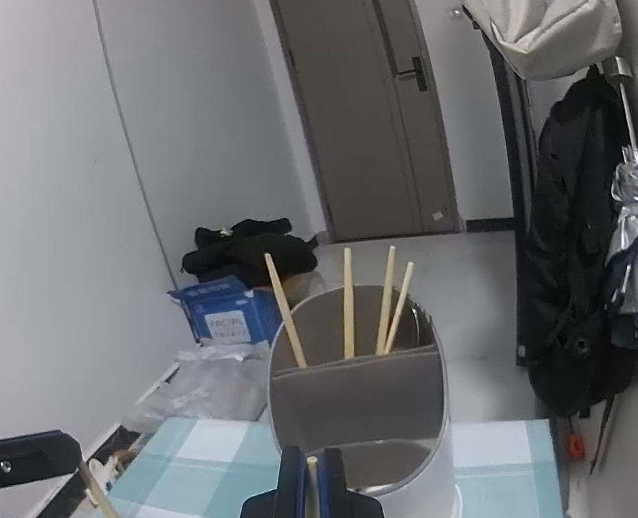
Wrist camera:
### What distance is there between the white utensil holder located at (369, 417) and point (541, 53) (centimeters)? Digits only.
42.2

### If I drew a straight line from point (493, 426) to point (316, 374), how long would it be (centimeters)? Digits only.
20.9

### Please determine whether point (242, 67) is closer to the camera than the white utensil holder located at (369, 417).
nope

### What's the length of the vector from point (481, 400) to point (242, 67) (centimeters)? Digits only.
202.6

